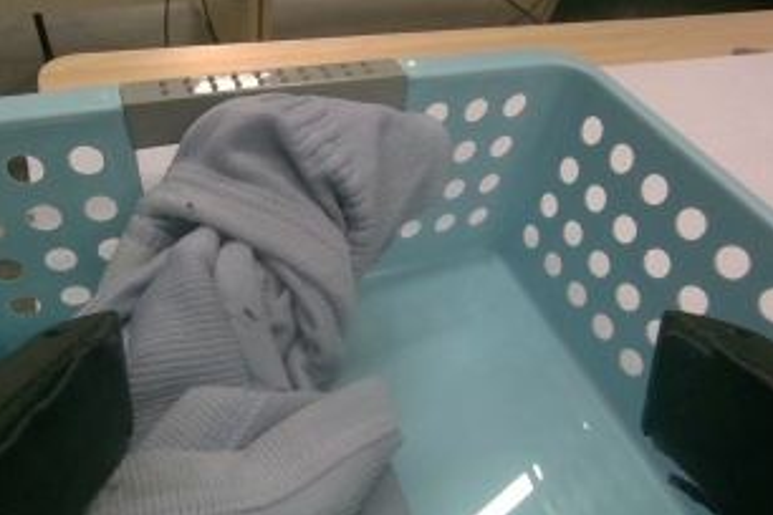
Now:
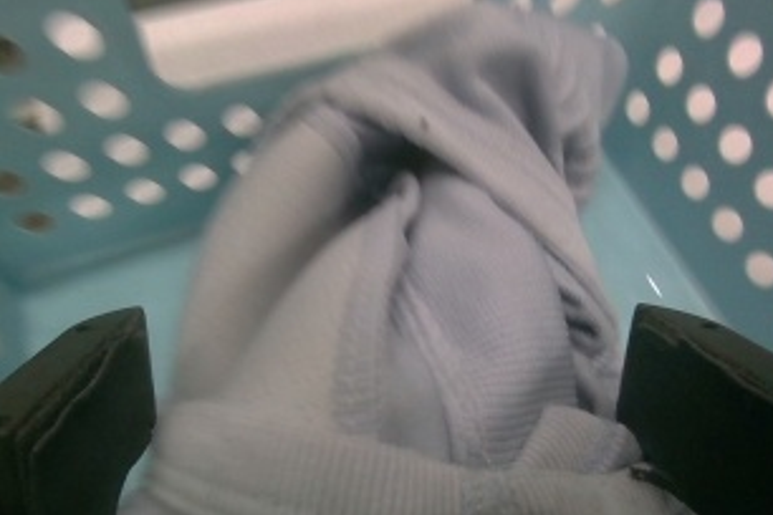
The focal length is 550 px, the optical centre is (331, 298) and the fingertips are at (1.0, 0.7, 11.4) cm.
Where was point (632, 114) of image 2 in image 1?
[547, 210]
